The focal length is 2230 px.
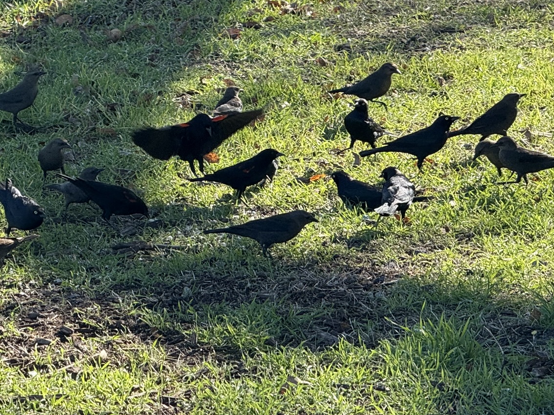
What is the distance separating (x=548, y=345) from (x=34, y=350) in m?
2.15

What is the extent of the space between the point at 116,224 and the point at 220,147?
67.1 inches

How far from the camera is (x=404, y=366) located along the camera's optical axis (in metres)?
8.71

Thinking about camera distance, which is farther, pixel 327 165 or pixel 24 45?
pixel 24 45

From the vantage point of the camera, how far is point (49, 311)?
9.89 m

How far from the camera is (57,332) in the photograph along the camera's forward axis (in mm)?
9594

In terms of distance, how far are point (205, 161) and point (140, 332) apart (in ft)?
10.1

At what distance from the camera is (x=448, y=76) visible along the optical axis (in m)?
14.4

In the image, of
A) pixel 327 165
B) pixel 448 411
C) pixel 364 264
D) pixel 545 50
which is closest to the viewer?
pixel 448 411

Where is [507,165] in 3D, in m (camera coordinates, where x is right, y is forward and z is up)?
(1.15, 11.17, 0.21)

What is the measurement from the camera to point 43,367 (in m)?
9.17

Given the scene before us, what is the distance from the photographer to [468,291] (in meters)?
9.66

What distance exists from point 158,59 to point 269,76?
3.56 ft

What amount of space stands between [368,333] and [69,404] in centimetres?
136

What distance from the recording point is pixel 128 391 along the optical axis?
8.77 meters

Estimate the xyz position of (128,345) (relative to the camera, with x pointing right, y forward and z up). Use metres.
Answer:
(-0.62, 9.36, -0.58)

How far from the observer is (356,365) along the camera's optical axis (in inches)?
348

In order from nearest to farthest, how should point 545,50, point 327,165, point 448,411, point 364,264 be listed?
point 448,411, point 364,264, point 327,165, point 545,50

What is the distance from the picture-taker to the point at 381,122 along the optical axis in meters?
13.2

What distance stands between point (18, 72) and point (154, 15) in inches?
75.0

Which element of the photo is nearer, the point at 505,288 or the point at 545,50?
the point at 505,288

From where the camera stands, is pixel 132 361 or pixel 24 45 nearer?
pixel 132 361

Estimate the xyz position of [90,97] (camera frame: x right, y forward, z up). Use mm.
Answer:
(-1199, 14353, 708)
